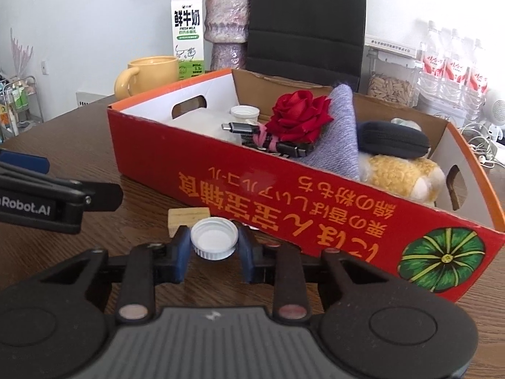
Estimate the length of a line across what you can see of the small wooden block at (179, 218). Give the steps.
Actual size ≈ 3.0 cm
Edge pixels: (167, 225), (202, 207)
Size in the image = sqrt((202 - 167)^2 + (225 - 207)^2) = 39 px
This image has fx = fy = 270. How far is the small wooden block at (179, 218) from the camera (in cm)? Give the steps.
Depth = focal length * actual size / size in the image = 270 * 3.0 / 39 = 20.8 cm
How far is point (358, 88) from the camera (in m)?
0.48
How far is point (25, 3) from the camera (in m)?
1.19
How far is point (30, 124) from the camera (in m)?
1.51
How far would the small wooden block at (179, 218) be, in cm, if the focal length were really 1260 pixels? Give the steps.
Depth = focal length * actual size / size in the image = 1260 * 3.0 / 39 = 96.9 cm
